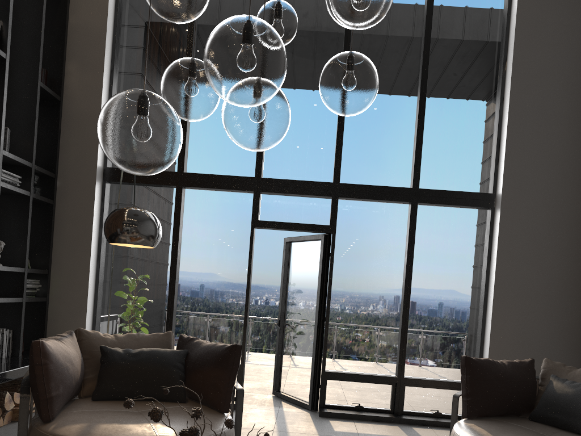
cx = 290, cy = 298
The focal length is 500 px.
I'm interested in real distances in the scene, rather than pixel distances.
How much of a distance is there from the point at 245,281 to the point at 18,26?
11.0 feet

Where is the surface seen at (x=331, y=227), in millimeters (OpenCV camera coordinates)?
(440, -776, 5392)

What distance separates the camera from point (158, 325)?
5.58 meters

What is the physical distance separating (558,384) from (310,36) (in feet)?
14.2

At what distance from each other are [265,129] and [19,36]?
456 centimetres

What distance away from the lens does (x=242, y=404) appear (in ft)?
12.0

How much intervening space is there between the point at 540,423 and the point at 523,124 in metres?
3.09

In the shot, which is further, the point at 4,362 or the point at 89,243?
the point at 89,243

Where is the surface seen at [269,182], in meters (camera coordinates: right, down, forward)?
(-0.23, -1.27, 5.41)

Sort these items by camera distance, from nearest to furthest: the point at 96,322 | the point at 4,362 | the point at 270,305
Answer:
the point at 4,362 → the point at 96,322 → the point at 270,305

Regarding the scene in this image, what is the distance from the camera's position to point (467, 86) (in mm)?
5428

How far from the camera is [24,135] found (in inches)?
191

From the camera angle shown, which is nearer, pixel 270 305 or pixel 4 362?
pixel 4 362

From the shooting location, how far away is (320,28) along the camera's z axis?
5.48 m

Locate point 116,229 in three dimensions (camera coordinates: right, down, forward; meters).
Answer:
(-0.95, -0.38, 2.71)

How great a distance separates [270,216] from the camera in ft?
18.1

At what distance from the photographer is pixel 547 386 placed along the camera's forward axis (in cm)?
402

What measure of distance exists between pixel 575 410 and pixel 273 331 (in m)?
6.94

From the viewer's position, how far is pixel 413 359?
5.48 meters

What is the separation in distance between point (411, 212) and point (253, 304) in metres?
18.1

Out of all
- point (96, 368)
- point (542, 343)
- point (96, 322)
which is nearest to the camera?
point (96, 368)

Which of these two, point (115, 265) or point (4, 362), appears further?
point (115, 265)

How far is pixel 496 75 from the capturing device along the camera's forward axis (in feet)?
17.8
